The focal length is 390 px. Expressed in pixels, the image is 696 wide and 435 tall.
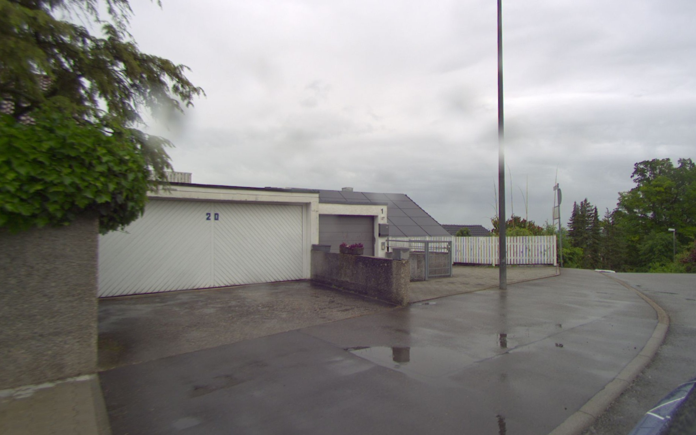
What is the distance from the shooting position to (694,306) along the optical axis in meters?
7.09

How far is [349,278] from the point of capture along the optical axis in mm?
8991

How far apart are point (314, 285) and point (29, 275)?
724 centimetres

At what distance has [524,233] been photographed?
15.0 metres

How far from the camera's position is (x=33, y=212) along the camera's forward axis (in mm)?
3471

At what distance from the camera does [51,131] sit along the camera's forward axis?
3738 millimetres

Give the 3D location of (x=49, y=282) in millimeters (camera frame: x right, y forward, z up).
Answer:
(-2791, 3639, -583)

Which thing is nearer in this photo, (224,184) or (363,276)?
(363,276)

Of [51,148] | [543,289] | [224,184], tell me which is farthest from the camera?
[224,184]

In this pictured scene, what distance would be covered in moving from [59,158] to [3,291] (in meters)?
1.22

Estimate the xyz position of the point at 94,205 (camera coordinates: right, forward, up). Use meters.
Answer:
(-2.50, 3.84, 0.12)

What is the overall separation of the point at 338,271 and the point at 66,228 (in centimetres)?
631

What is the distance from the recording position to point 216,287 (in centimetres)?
918

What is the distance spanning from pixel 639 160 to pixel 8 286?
9953cm

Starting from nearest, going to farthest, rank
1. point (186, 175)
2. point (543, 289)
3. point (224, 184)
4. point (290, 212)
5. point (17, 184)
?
point (17, 184)
point (543, 289)
point (224, 184)
point (290, 212)
point (186, 175)

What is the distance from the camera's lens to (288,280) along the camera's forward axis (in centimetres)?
1048

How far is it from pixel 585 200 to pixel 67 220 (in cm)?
8438

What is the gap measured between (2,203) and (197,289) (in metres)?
5.99

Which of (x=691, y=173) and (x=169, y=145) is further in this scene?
(x=691, y=173)

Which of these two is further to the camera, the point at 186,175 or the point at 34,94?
the point at 186,175

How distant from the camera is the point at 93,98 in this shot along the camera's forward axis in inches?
178

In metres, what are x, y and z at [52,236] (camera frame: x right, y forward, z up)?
(-2.79, 3.68, -0.17)

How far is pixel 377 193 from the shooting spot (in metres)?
24.9
